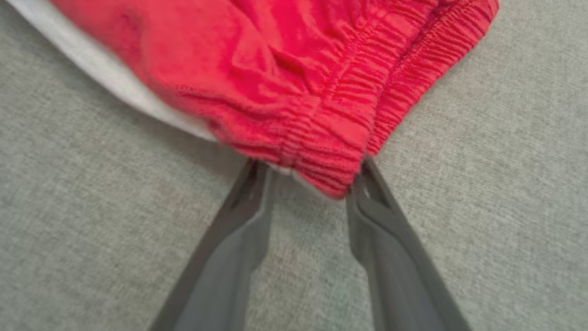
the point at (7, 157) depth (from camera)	11.1 centimeters.
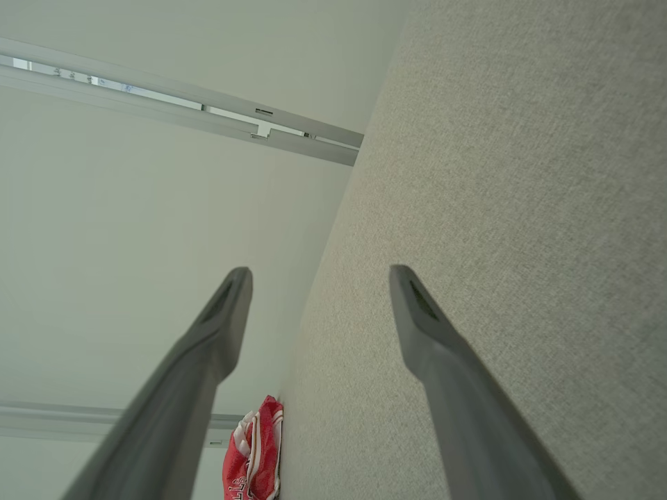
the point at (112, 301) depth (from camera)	86.9 centimeters.
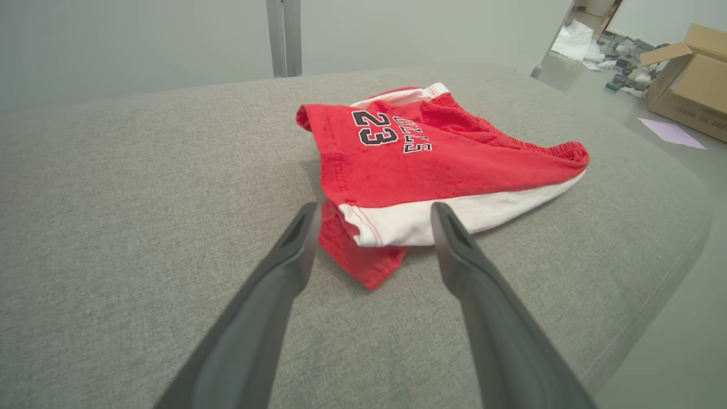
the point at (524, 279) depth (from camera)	21.8 centimeters.
